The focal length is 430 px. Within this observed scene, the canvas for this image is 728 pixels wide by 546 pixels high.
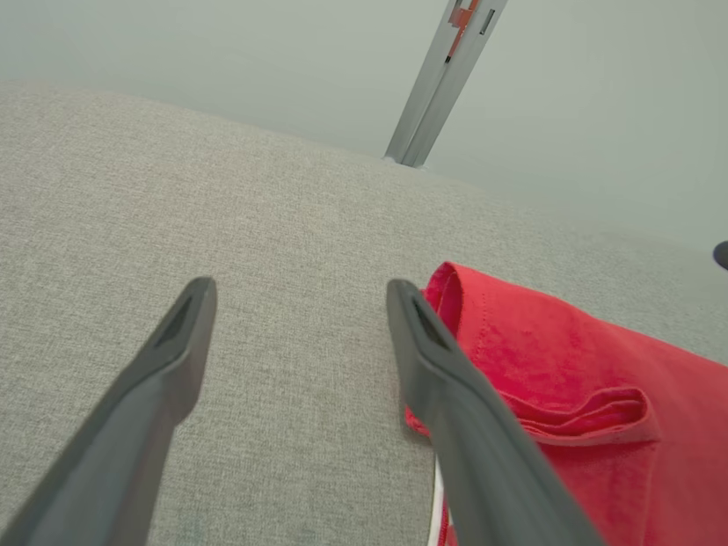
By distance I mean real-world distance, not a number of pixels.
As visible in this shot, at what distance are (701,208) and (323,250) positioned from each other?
0.908 metres

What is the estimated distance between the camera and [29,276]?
0.208 metres

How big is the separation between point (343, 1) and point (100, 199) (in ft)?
1.720

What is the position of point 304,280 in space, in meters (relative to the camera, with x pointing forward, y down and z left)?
(0.278, 0.005, 0.039)

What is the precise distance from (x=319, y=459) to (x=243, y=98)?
660 mm

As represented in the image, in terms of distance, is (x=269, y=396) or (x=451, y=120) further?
(x=451, y=120)

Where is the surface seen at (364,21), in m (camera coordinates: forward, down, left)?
(0.647, -0.381, -0.001)

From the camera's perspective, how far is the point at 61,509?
0.050 metres

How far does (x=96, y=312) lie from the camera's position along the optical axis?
8.23 inches

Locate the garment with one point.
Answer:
(597, 425)

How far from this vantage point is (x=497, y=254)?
15.13 inches

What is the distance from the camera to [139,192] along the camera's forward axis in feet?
0.938

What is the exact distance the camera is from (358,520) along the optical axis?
0.194 m

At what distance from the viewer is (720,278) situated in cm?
53.5

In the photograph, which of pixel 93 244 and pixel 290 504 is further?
pixel 93 244

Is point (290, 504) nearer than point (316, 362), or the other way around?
point (290, 504)

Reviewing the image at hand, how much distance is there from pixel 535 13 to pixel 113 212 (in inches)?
26.43

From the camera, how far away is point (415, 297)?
0.331 feet
